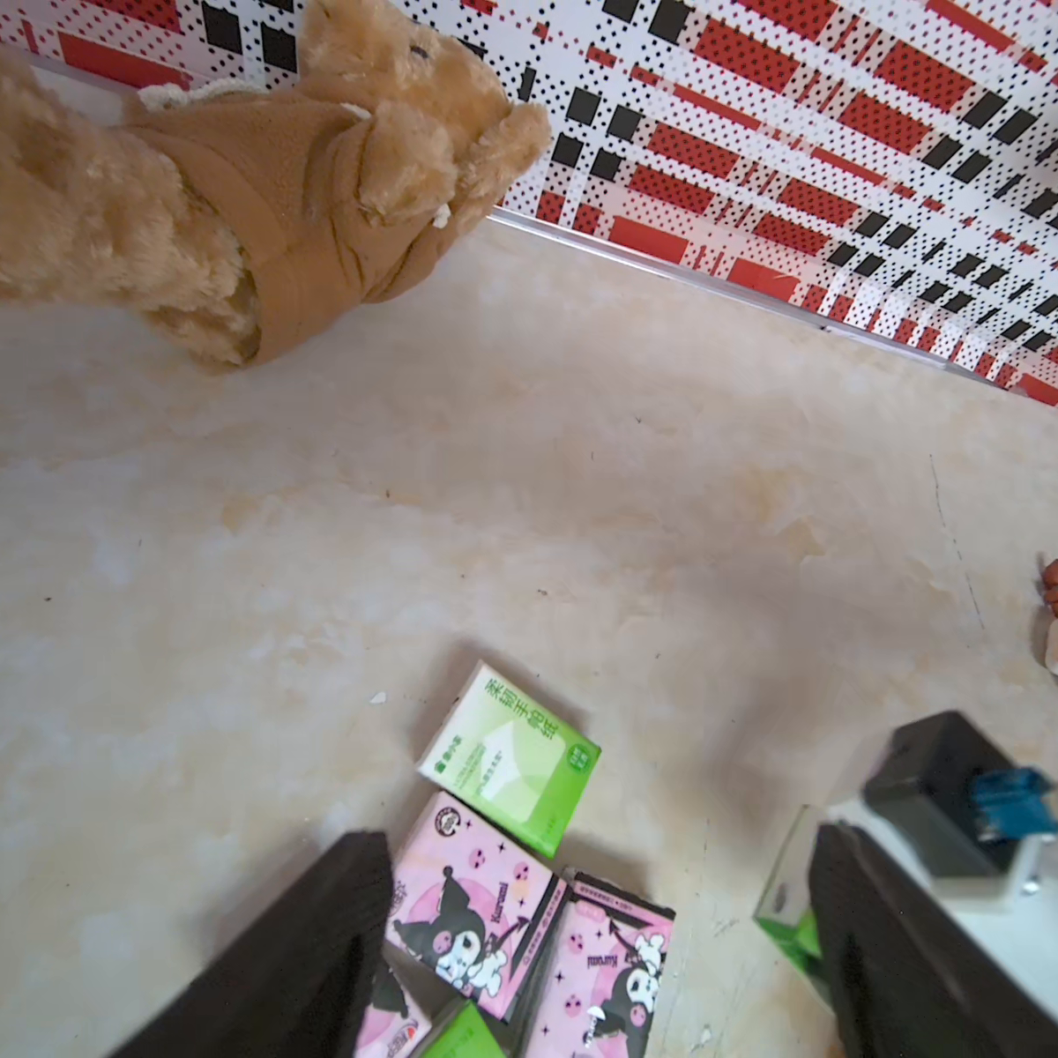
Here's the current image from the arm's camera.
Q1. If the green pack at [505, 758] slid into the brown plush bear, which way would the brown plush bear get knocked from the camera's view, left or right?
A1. left

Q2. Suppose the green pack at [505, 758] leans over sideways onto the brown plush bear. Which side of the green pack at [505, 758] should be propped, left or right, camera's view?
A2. left

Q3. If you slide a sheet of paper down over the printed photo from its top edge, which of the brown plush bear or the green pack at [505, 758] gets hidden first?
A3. the brown plush bear

